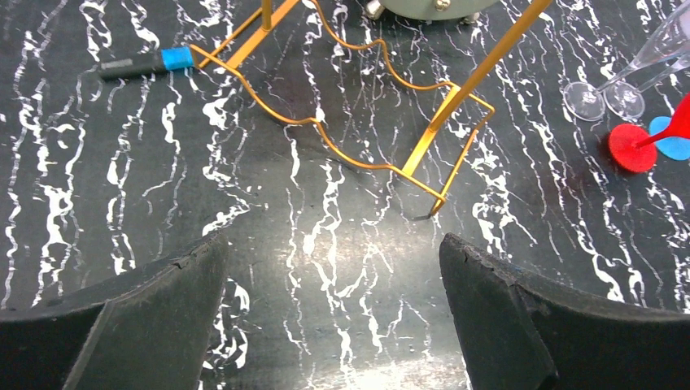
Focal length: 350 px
fingers to the blue-capped marker at x=161, y=61 forward along the gripper's pointing direction (millimeters) = 308
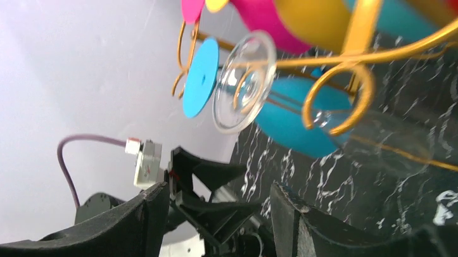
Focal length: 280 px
fingers to the blue bowl at x=280, y=123 forward along the gripper's pointing direction (millimeters) = 121
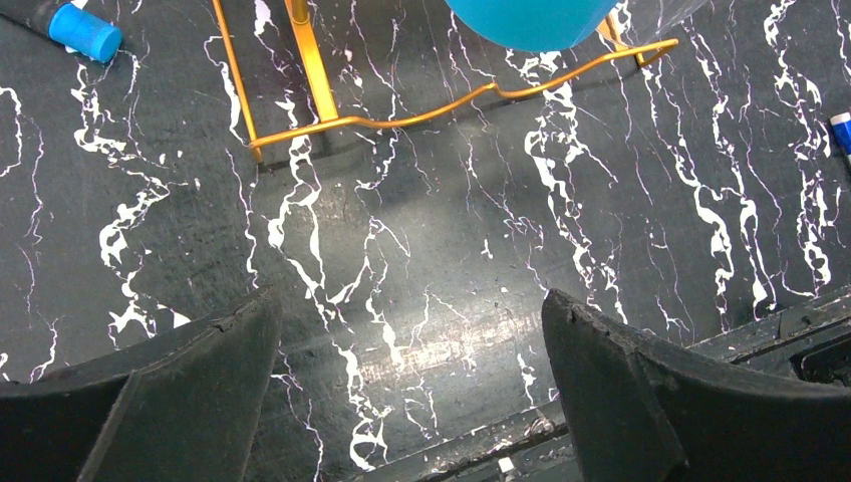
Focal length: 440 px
fingers to the blue cap at x=78, y=29 forward along the gripper's pointing direction (millimeters) = 205
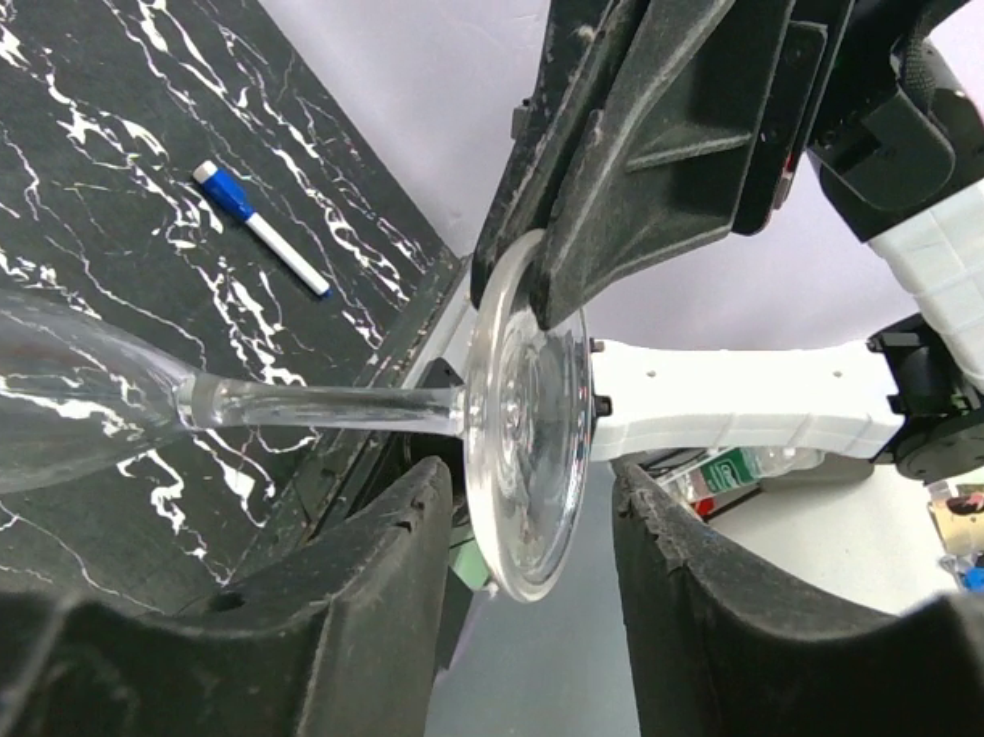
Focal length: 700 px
fingers to the blue-capped marker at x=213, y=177 forward along the gripper's pointing direction (millimeters) = 292
